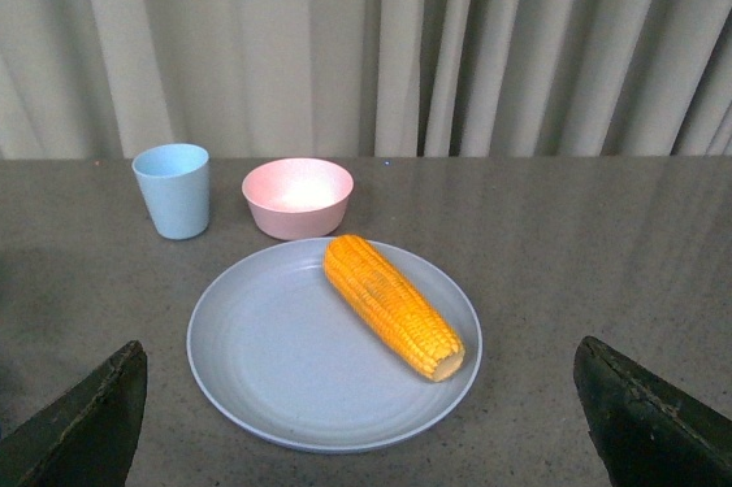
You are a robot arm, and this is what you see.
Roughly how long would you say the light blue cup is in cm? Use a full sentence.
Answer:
The estimate for the length of the light blue cup is 10.4 centimetres.
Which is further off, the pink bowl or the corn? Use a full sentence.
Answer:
Between the pink bowl and the corn, the more distant from the lens is the pink bowl.
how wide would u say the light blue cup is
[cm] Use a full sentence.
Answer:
A grasp on the light blue cup requires a jaw opening of about 6.6 centimetres.
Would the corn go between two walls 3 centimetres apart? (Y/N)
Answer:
N
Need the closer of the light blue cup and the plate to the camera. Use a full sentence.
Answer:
Of the plate and the light blue cup, the one nearer the lens is the plate.
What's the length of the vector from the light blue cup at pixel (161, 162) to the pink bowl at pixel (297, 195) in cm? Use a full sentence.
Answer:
The straight-line distance between the light blue cup at pixel (161, 162) and the pink bowl at pixel (297, 195) is 15.8 centimetres.
